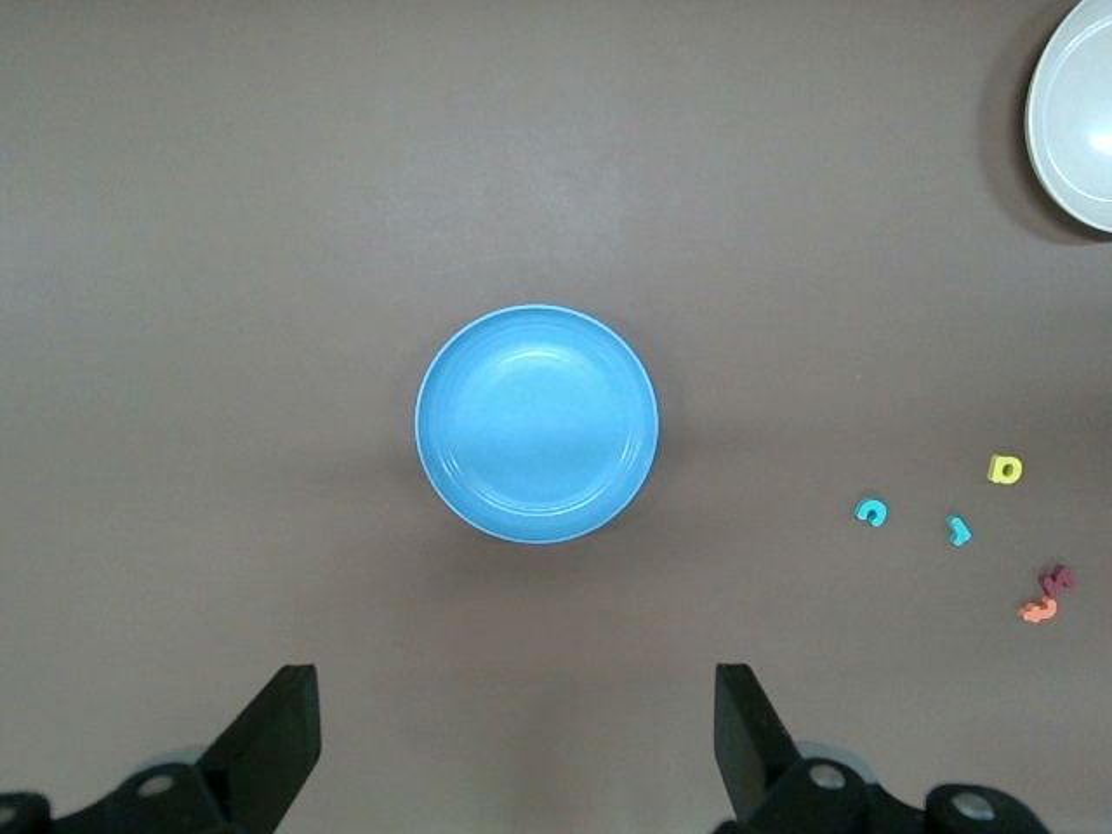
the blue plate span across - 19.7 cm
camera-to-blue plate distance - 56.6 cm
